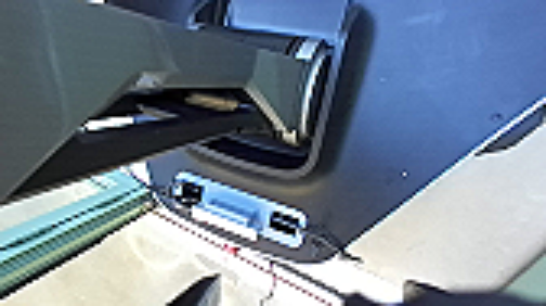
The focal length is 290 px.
Of the two, pixel 27,50 and pixel 284,216, the farther is pixel 284,216.
Of the two, pixel 541,226 and pixel 372,53, the farther is pixel 541,226.
Pixel 378,138 sits 0.355 m from the camera.
A string stretched from pixel 313,213 to pixel 541,226 would measure 0.465 m.
From where the picture was taken, pixel 313,213 is about 0.395 m away.
The depth of pixel 417,151 is 0.344 m.
The distance from pixel 378,138 to pixel 284,216 is 0.165 m.
